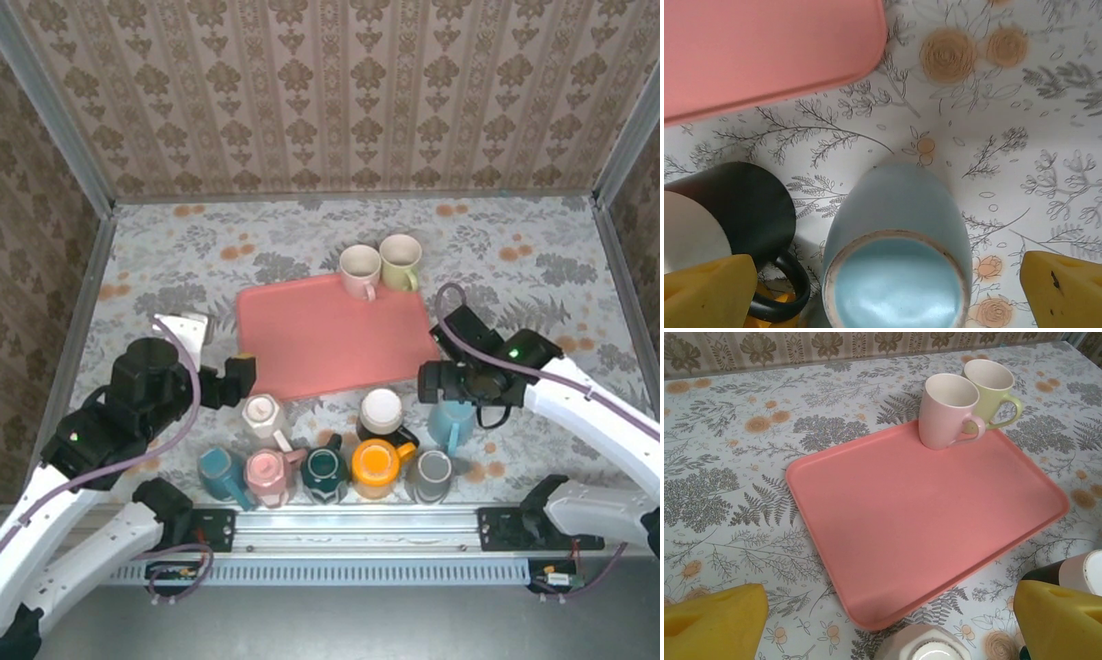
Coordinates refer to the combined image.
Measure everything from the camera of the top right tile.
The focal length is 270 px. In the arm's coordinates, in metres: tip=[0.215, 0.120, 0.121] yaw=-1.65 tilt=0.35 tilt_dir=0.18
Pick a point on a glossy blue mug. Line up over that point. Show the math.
Glossy blue mug: at (897, 233)
Spot straight below the gripper: (889, 257)
Offset right in the picture ≈ 0.002 m
Offset up in the picture ≈ 0.010 m
Picture right, in the arm's axes = (cos(yaw), sin(yaw)) = (cos(-1.65), sin(-1.65)) = (-0.079, -0.997)
Picture up, in the arm's axes = (-sin(yaw), cos(yaw)) = (0.997, -0.079)
Move = offset right × picture right + offset up × picture up = 0.002 × (-0.079, -0.997) + 0.010 × (0.997, -0.079) = (0.010, -0.003) m
Target = tip + move = (0.215, 0.120) + (0.010, -0.003) = (0.225, 0.117) m
Distance to move = √(0.010² + (-0.003)²) = 0.010 m
Lined up before the move (within 0.02 m)? 0.010 < 0.02, so yes
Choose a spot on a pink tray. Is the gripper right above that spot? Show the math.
Pink tray: at (767, 48)
Spot straight below the gripper: (889, 257)
Offset right in the picture ≈ -0.095 m
Offset up in the picture ≈ 0.112 m
Picture right, in the arm's axes = (cos(yaw), sin(yaw)) = (cos(-1.65), sin(-1.65)) = (-0.079, -0.997)
Picture up, in the arm's axes = (-sin(yaw), cos(yaw)) = (0.997, -0.079)
Move = offset right × picture right + offset up × picture up = -0.095 × (-0.079, -0.997) + 0.112 × (0.997, -0.079) = (0.119, 0.086) m
Target = tip + move = (0.215, 0.120) + (0.119, 0.086) = (0.334, 0.206) m
Distance to move = √(0.119² + 0.086²) = 0.147 m
Lined up (within 0.02 m)? 0.147 ≥ 0.02, so no
